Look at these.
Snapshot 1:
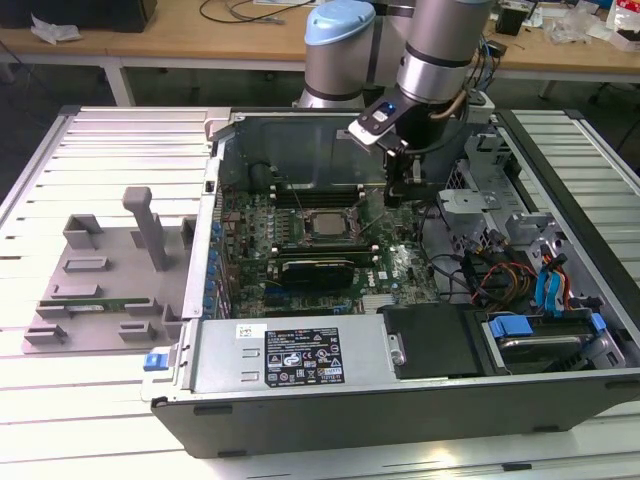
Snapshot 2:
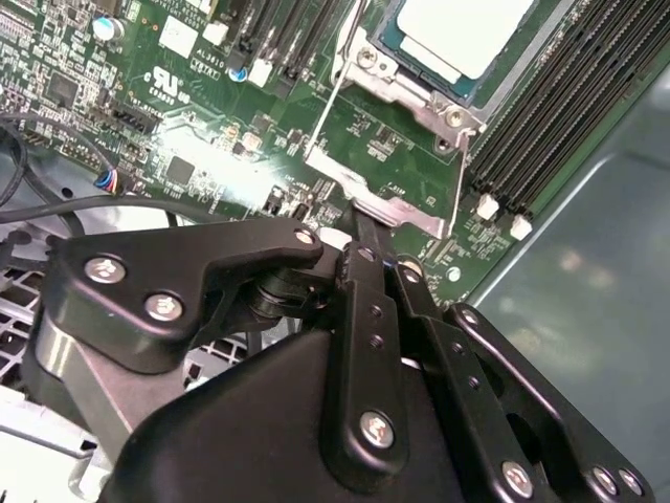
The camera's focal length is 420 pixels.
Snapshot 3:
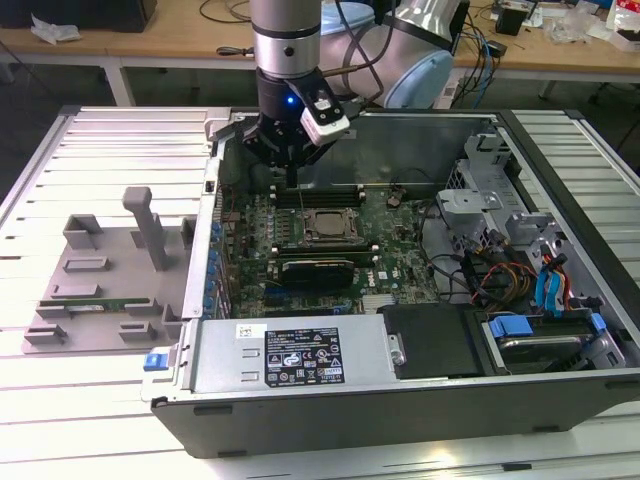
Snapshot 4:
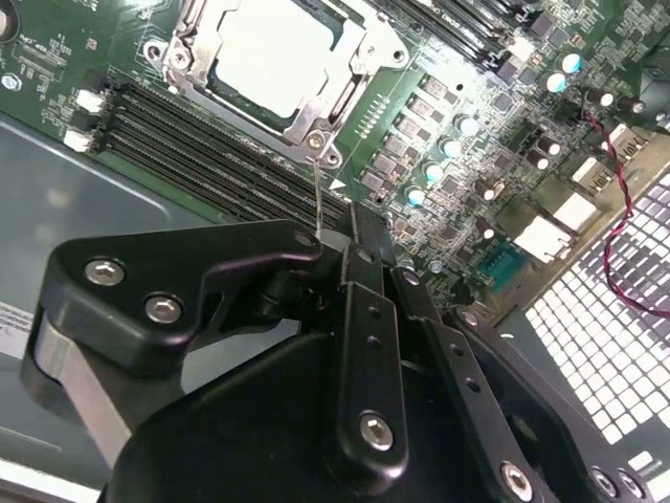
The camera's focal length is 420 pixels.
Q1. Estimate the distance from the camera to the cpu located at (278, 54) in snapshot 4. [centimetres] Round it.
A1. 18

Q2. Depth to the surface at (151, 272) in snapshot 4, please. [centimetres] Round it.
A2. 8

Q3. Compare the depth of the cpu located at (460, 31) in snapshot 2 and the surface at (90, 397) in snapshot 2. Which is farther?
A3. cpu located at (460, 31) in snapshot 2

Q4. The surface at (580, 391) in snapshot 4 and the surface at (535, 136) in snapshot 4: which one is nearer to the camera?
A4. surface at (580, 391) in snapshot 4

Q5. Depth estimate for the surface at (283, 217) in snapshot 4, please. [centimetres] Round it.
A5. 23

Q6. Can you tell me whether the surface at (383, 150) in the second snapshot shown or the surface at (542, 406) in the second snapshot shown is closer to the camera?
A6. surface at (542, 406) in the second snapshot shown

